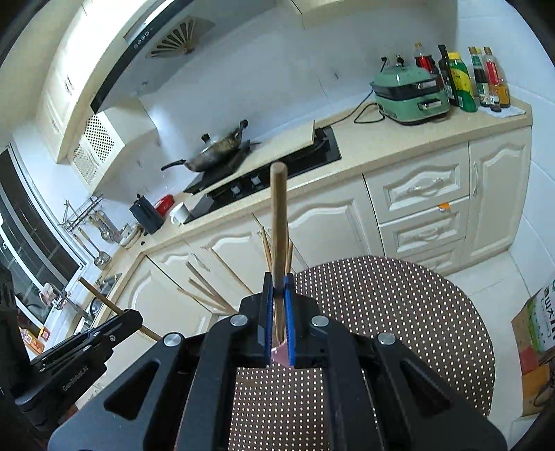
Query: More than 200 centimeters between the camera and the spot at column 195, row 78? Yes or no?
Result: No.
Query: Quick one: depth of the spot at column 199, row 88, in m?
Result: Approximately 0.953 meters.
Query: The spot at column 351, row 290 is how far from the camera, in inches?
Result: Approximately 15.3 inches.
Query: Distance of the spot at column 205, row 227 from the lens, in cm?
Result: Approximately 83.1 centimeters.
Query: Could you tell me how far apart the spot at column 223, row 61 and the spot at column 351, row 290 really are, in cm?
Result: Approximately 116.6 centimeters.
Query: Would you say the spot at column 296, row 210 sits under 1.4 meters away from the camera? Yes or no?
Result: Yes.
